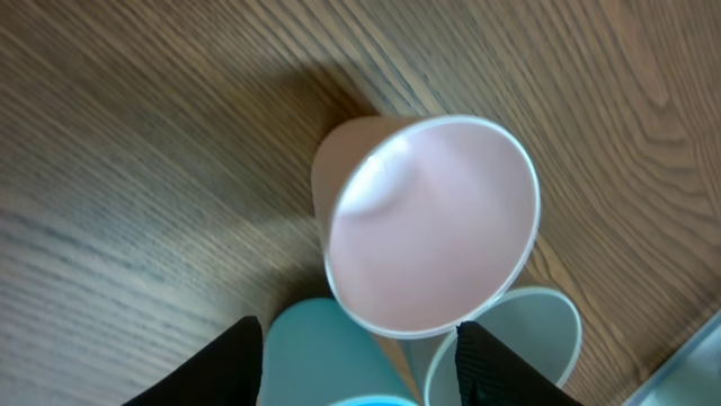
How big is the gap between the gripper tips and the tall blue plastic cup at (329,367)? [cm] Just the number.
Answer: 6.8
